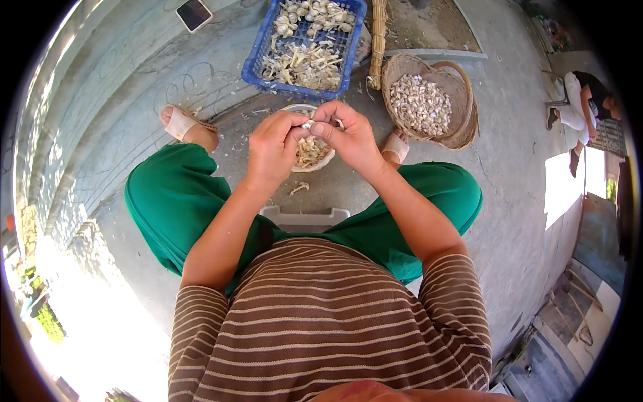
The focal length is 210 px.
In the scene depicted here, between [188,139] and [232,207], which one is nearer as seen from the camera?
[232,207]

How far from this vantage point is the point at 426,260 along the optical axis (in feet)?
1.078

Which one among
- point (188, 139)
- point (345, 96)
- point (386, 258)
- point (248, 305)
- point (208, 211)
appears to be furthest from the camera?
point (345, 96)

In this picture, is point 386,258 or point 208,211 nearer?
point 208,211

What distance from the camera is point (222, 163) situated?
768mm

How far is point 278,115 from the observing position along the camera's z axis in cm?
24.8

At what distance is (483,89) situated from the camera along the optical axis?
0.710m

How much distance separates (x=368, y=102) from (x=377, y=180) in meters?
0.589

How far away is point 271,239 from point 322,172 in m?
0.446

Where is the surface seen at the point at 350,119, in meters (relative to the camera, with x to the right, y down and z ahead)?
(0.044, -0.119, 0.254)

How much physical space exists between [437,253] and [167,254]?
1.545 feet

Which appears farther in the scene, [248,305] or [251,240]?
[251,240]

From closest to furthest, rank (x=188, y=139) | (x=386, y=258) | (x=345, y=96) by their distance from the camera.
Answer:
1. (x=386, y=258)
2. (x=188, y=139)
3. (x=345, y=96)

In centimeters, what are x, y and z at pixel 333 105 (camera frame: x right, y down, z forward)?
(2.1, -13.9, 25.0)

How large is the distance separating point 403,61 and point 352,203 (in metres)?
0.618

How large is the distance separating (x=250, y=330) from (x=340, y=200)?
68.9 cm

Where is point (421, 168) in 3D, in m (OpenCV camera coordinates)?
(0.228, -0.090, 0.407)

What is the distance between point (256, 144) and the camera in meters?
0.240

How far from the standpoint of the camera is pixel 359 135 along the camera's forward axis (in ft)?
0.848

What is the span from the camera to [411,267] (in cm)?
41.4

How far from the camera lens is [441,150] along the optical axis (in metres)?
0.794

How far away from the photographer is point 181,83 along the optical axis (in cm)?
51.7

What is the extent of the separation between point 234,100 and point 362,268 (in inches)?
23.88
